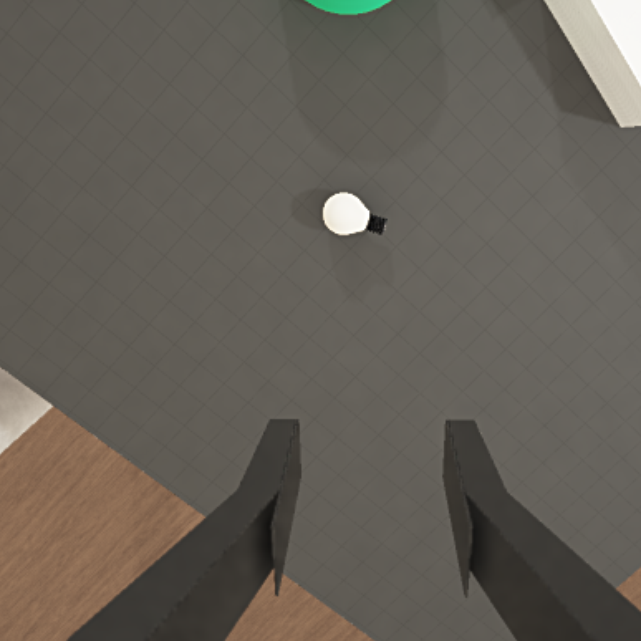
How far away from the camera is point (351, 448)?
0.482m

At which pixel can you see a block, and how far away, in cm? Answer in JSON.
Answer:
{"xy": [628, 32], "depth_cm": 32.5}

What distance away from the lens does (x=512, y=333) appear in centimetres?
44.7

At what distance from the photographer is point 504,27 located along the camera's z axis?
37.7 cm

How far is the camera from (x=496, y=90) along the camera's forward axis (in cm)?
39.0

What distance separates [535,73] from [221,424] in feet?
1.216

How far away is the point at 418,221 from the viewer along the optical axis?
1.383ft

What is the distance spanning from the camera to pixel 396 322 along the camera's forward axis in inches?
17.59

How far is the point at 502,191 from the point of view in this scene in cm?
41.2

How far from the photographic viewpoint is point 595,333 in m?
0.445

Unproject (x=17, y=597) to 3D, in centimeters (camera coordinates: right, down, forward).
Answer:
(-74.6, 68.1, 151.1)

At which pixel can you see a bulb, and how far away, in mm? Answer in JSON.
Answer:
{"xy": [350, 216], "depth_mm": 393}

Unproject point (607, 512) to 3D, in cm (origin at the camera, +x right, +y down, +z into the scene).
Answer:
(25.9, 17.3, 49.5)
